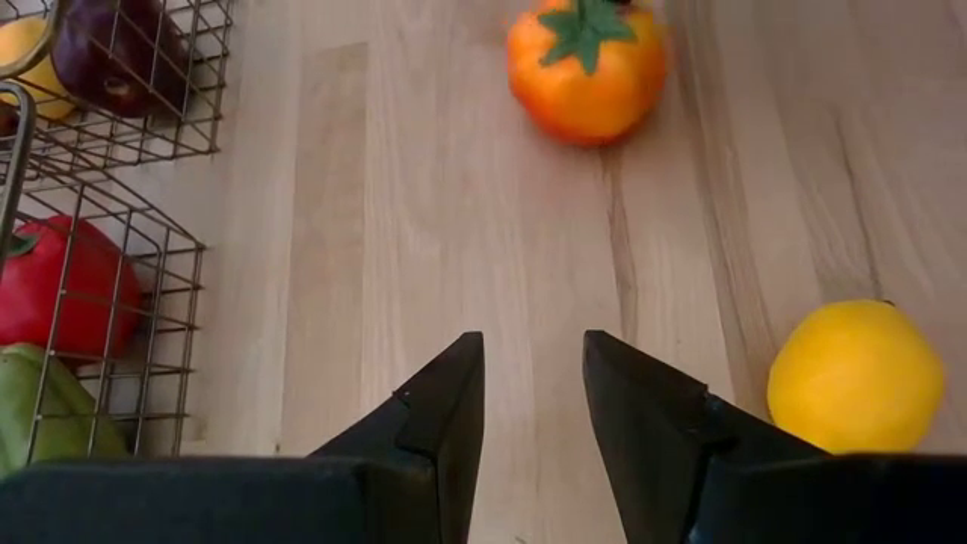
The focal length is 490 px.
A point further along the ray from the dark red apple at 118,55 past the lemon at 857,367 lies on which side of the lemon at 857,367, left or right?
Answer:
right
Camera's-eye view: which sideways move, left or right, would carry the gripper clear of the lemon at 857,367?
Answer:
left
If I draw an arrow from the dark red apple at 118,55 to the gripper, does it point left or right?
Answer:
right
